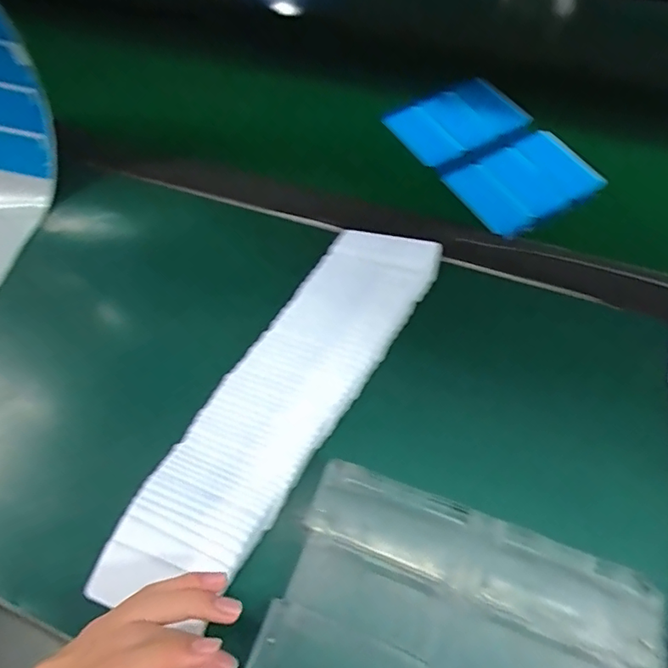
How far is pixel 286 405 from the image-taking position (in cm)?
37.5

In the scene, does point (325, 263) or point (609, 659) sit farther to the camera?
point (325, 263)

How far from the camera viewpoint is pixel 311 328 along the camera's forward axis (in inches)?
15.95

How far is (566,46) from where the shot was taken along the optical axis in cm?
153.4

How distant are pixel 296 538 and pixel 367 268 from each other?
0.209 m

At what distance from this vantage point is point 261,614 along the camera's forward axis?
31.1 centimetres

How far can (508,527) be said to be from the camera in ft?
1.049

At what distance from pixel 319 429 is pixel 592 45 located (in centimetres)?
150.5

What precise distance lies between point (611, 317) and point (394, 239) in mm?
173

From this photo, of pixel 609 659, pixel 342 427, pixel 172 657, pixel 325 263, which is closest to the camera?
pixel 172 657

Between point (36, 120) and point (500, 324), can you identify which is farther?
point (36, 120)

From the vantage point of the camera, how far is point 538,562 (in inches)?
12.17

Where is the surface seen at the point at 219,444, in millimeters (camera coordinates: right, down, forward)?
(-78, 75, 362)

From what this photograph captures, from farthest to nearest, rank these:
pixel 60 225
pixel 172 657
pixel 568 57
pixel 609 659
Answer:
pixel 568 57 → pixel 60 225 → pixel 609 659 → pixel 172 657

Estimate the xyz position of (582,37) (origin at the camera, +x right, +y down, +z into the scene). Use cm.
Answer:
(68.1, -81.1, 144.9)

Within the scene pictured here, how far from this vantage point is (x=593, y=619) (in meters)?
0.295

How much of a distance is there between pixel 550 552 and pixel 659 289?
216mm

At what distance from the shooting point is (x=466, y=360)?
385 millimetres

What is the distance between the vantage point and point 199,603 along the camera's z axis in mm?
285

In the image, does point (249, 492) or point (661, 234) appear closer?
point (249, 492)

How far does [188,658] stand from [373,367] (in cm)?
21.1

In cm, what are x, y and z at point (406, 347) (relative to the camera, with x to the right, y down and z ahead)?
(5.3, 1.0, 39.2)

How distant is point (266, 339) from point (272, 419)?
0.062m
